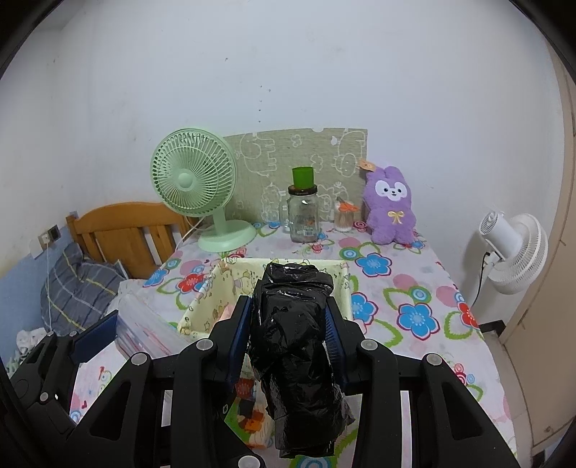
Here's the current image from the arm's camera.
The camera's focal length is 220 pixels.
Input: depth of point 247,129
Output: 22.6 in.
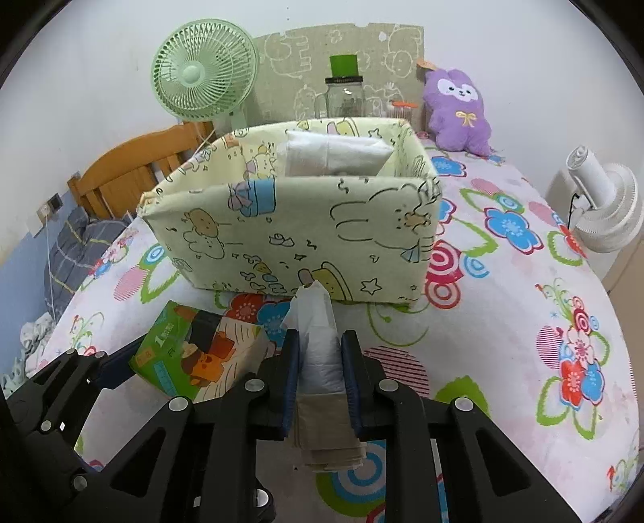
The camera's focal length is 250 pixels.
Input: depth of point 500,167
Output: 13.2 in.
